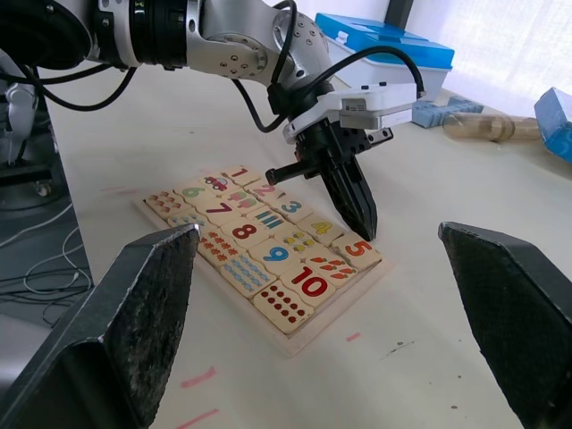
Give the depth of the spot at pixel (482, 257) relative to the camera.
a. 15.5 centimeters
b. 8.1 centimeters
b
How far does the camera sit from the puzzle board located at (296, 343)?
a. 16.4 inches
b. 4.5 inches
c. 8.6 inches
c
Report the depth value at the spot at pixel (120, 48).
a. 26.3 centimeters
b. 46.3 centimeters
a
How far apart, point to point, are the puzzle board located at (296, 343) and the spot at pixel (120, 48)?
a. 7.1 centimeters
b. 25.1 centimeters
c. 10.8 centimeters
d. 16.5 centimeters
b
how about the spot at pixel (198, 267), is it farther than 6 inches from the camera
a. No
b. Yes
b
